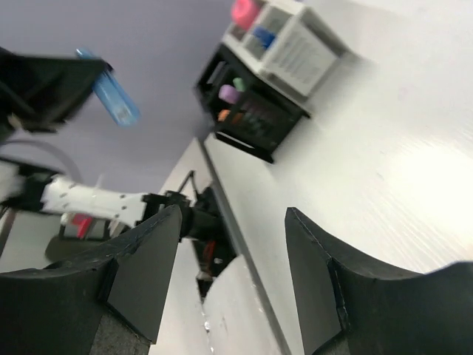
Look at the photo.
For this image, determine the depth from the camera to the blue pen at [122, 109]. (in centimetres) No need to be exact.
29 cm
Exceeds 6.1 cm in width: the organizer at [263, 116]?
Yes
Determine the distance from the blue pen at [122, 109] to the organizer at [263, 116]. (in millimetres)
236 mm
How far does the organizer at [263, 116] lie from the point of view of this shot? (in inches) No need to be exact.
18 in
